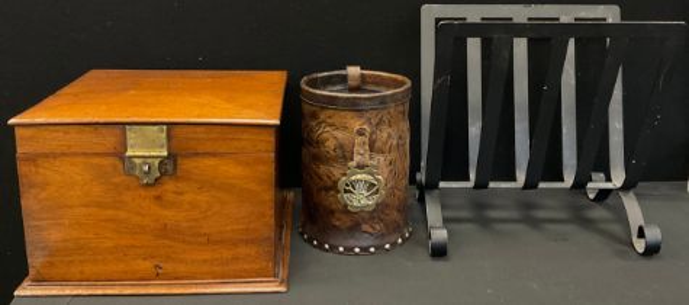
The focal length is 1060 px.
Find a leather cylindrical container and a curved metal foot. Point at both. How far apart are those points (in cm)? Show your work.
Leather cylindrical container: at (354, 160), depth: about 139.8 cm
Curved metal foot: at (435, 224), depth: about 147.8 cm
Difference in the image plane: about 14.6 cm
Depth difference = 147.8 - 139.8 = 8.0 cm
Total distance = sqrt(difference in the image plane^2 + depth difference^2) = sqrt(14.6^2 + 8.0^2) = 16.6 cm
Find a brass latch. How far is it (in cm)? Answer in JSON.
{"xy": [147, 153], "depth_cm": 129.2}
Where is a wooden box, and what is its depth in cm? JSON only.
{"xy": [155, 186], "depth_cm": 131.4}
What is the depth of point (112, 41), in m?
1.584
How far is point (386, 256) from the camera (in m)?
1.444
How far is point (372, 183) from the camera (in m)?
1.408
